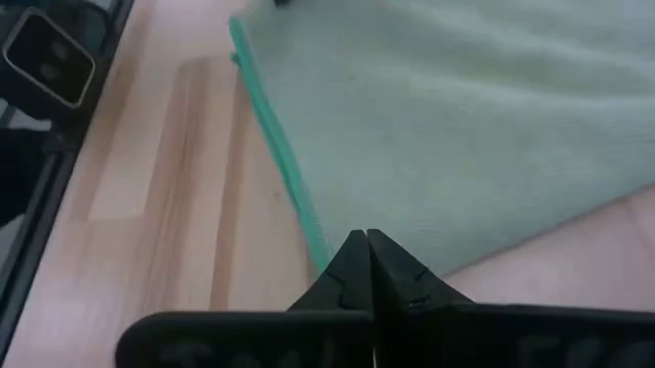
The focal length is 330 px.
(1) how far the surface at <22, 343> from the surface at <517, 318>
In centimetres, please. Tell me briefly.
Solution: From the surface at <22, 343> to the surface at <517, 318> it is 20.6 centimetres.
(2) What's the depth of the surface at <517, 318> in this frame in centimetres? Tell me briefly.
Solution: Seen from the camera, the surface at <517, 318> lies at a depth of 3.5 centimetres.
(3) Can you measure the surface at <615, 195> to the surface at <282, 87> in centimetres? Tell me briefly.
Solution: From the surface at <615, 195> to the surface at <282, 87> it is 16.4 centimetres.
